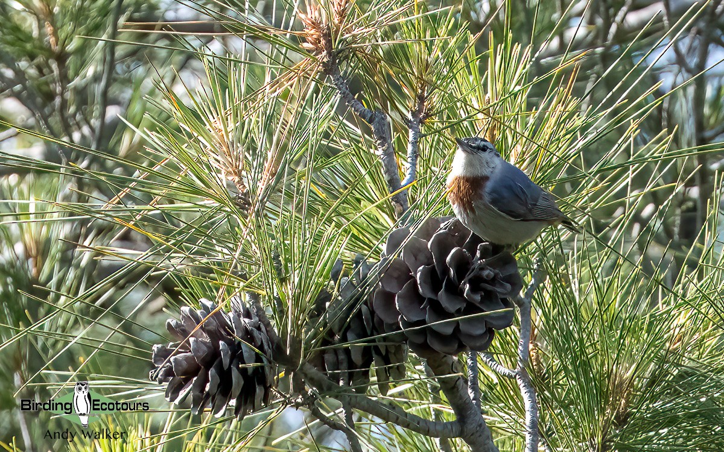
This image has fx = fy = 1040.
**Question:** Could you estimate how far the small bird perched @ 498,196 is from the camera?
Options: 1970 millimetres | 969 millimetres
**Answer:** 969 millimetres

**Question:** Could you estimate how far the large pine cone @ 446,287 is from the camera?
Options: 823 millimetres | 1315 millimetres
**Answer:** 823 millimetres

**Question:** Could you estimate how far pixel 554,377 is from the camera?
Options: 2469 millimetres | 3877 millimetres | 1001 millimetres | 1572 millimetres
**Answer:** 1001 millimetres

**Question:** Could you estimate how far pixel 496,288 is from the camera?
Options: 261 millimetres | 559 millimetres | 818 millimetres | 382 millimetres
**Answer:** 818 millimetres

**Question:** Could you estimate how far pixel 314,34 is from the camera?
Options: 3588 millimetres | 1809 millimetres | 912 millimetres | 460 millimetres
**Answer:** 912 millimetres

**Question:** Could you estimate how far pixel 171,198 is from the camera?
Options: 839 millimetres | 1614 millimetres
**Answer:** 839 millimetres

